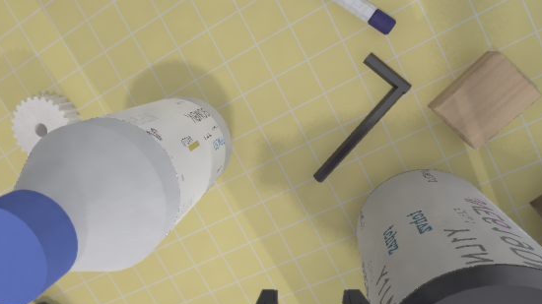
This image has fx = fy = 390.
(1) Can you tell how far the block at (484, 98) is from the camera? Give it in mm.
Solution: Estimated at 192 millimeters.
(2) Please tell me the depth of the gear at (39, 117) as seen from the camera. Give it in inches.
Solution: Approximately 9.2 inches.
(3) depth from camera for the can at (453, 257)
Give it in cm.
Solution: 12.8 centimeters or so.
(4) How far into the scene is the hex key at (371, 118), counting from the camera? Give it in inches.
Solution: Its depth is about 8.4 inches.
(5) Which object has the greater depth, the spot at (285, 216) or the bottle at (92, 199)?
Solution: The spot at (285, 216) is further.
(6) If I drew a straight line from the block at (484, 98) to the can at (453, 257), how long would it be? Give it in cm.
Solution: 9.9 centimeters or so.
